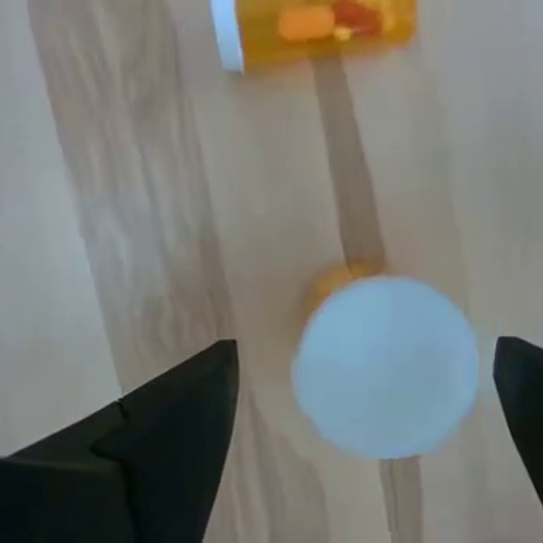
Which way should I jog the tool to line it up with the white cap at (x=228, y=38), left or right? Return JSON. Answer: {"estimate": "left"}
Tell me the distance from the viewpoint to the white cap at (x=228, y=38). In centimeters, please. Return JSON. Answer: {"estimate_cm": 15.3}
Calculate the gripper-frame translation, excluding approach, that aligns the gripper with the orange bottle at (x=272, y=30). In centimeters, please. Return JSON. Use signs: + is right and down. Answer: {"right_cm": -2.6, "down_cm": -7.6}
